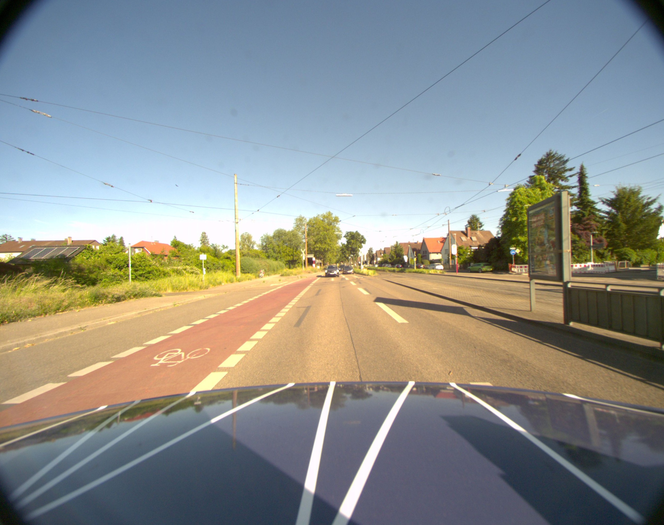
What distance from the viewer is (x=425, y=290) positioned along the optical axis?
13.1 meters

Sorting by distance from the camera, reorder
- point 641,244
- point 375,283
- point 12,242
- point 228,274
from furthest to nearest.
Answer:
point 12,242
point 641,244
point 228,274
point 375,283

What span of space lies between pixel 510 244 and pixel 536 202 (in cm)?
572

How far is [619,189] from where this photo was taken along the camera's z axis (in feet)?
119

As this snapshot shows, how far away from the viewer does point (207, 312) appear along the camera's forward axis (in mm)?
8759

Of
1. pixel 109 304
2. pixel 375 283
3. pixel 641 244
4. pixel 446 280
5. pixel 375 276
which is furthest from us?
pixel 641 244

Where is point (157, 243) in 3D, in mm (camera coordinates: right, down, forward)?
(-44449, -5401, 58935)

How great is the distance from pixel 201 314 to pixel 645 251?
189 feet

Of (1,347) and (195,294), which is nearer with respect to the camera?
(1,347)

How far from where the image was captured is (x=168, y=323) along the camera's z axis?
7.23 metres

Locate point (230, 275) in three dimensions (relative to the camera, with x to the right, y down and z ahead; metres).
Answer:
(-9.76, 1.00, 22.07)

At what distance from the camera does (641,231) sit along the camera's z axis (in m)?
33.8

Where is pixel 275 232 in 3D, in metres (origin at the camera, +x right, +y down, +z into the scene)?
(-14.57, -8.17, 59.09)

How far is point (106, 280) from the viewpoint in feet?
48.5

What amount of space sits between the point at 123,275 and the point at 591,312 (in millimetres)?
22491

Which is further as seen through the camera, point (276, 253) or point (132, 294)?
point (276, 253)

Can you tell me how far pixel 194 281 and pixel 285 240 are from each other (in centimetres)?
3791

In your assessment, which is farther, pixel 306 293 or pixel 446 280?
pixel 446 280

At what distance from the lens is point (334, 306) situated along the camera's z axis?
925 cm

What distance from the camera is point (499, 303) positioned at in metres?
8.38

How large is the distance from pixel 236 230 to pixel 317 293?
1369 centimetres

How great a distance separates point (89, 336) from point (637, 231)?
5876 centimetres

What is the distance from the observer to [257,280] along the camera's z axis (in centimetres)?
2425
